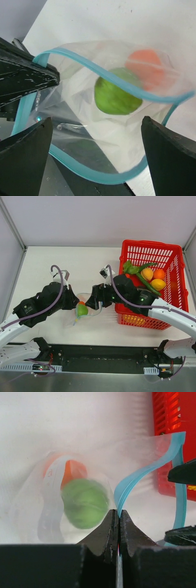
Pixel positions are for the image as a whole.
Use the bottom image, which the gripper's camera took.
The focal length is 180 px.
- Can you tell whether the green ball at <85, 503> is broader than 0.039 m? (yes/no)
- Yes.
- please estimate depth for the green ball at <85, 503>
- 0.340 m.
